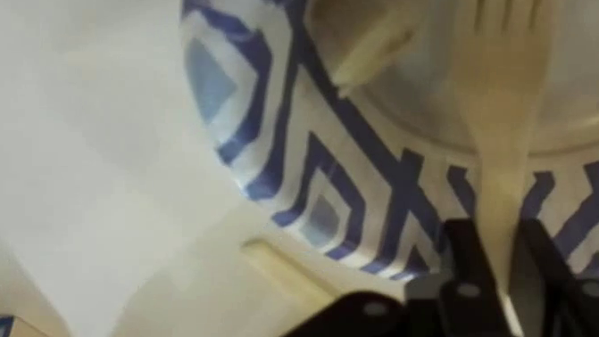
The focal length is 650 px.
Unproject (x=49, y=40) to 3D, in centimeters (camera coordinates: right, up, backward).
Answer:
(-5.6, 2.9, -15.7)

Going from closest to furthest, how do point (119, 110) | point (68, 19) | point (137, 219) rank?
point (68, 19) < point (119, 110) < point (137, 219)

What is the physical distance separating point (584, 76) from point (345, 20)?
69 mm

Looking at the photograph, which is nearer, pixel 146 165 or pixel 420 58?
pixel 420 58

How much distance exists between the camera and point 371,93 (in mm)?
173

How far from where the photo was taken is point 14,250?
22.4 centimetres

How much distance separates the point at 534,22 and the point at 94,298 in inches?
7.12

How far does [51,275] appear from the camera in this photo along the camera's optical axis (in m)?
0.236

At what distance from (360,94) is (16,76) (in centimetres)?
8.3

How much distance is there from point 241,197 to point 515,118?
85 millimetres

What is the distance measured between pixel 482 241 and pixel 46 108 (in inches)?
4.51

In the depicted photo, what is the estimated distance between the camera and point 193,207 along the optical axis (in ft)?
0.673

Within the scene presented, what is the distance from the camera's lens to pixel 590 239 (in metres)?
0.170

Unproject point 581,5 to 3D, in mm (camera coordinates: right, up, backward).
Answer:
(70, 41, -159)

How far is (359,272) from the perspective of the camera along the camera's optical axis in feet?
0.762

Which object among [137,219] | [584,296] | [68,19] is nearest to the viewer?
[584,296]

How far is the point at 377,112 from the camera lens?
175 millimetres

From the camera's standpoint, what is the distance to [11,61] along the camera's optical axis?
0.162m

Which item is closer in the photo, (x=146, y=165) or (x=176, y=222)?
(x=146, y=165)

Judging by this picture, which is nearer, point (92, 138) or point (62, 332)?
point (92, 138)

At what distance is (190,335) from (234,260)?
0.062 meters

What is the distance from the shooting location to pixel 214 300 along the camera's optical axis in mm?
249

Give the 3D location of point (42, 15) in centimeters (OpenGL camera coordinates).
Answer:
(-5.5, 3.3, -15.2)
